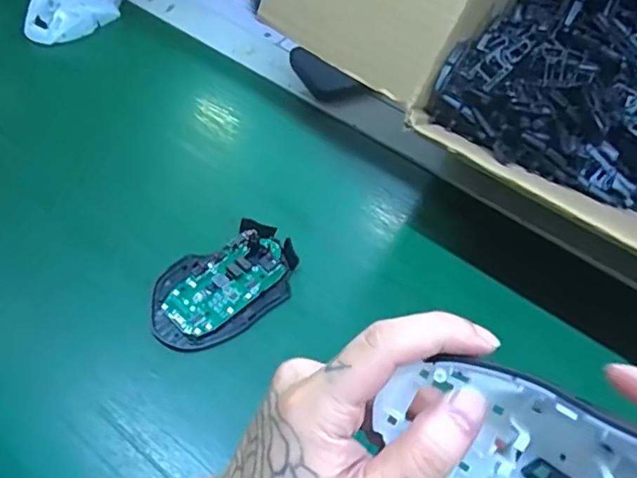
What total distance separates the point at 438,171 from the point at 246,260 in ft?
0.701

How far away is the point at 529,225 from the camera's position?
482 millimetres

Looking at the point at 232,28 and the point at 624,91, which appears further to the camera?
the point at 232,28

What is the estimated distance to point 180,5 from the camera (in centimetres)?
63.7

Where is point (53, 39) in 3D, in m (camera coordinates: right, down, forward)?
(-0.278, -0.208, 0.571)

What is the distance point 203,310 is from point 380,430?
20.0 centimetres

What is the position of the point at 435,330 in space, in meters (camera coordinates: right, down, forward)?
(0.042, 0.033, 0.203)

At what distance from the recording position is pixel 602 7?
39.6 cm

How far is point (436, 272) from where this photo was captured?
1.577 ft

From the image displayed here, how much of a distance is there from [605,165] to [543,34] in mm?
99

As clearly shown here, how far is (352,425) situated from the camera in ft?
0.689

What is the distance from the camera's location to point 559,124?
1.254ft

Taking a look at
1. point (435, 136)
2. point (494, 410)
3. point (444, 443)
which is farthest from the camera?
point (435, 136)

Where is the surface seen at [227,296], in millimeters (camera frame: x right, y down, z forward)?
(-66, 41, 400)

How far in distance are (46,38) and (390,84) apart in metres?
0.395

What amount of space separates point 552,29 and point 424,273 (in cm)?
20.9

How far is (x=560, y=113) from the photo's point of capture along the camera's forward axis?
15.06 inches

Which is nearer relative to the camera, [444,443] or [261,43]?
[444,443]

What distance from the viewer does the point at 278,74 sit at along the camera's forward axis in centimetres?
57.8

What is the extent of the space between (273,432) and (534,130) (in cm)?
26.9

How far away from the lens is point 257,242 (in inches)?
16.53

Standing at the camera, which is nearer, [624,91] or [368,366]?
[368,366]

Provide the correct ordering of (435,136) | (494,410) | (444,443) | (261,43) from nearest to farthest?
(444,443)
(494,410)
(435,136)
(261,43)
